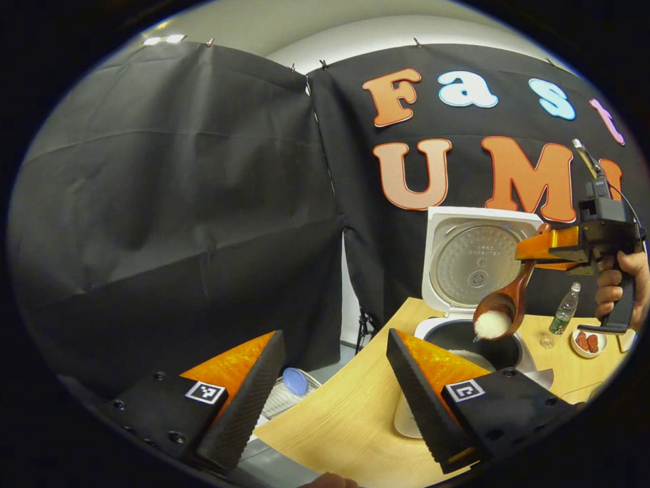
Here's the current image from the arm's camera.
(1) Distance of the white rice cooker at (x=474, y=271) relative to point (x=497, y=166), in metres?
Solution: 0.48 m.
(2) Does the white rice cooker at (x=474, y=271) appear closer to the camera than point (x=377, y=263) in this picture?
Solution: Yes.
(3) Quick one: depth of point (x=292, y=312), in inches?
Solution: 33 in.
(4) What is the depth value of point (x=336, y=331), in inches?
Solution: 44 in.
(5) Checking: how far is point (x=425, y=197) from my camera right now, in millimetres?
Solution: 747 mm.
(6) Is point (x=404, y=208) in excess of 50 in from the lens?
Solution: No.
